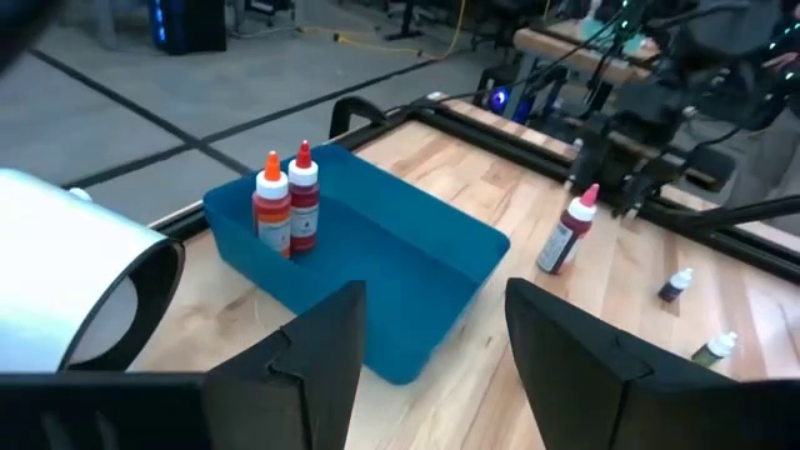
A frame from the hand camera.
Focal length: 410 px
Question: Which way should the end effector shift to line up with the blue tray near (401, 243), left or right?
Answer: left

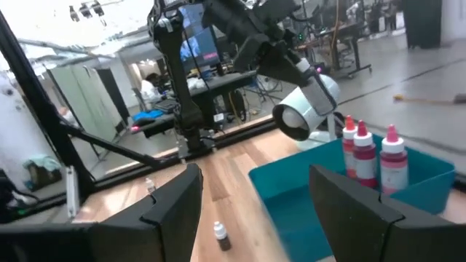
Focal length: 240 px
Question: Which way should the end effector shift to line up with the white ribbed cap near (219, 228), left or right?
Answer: left

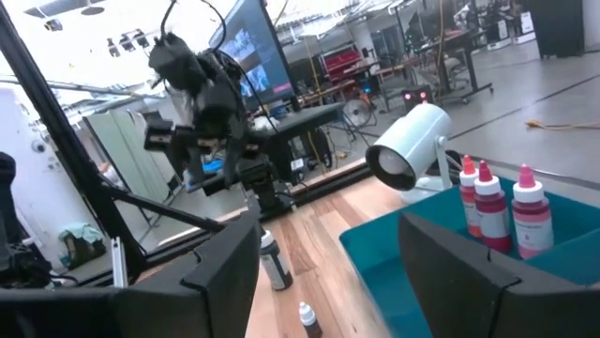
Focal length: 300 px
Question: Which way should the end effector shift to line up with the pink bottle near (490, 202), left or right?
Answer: right

